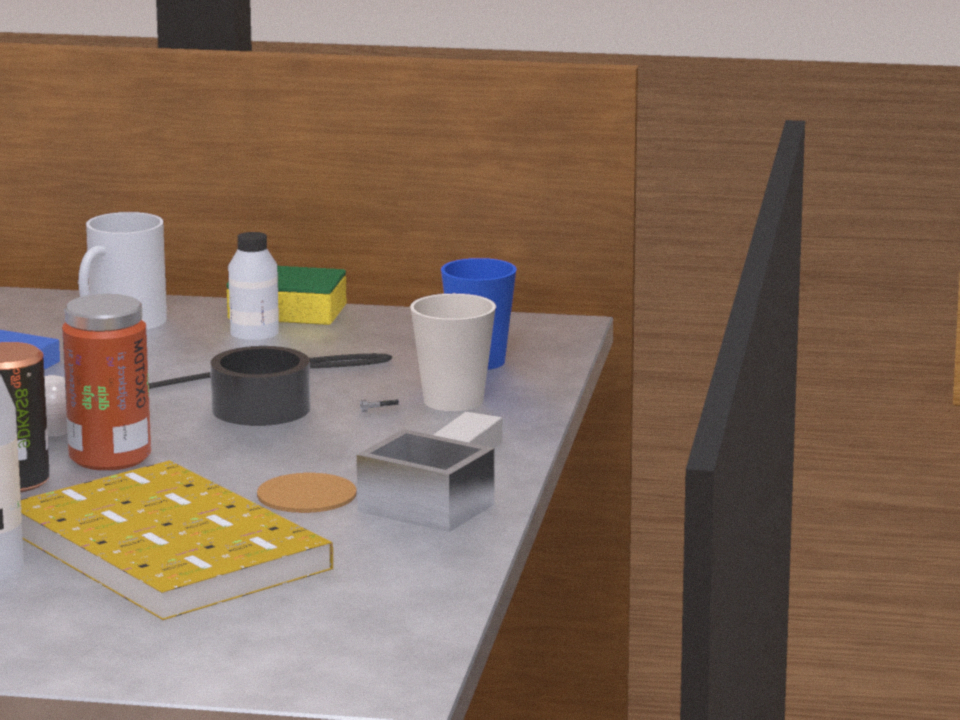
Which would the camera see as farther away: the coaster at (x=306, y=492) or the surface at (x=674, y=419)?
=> The surface at (x=674, y=419) is the farther one.
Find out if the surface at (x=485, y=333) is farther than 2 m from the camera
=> Yes.
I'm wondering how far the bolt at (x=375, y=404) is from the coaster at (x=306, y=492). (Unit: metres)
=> They're about 0.23 m apart.
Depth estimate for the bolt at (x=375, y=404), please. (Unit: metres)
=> It's 2.84 m away.
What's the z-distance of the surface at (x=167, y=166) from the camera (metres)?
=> 3.24 m or so.
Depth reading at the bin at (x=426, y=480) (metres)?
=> It's 2.55 m away.
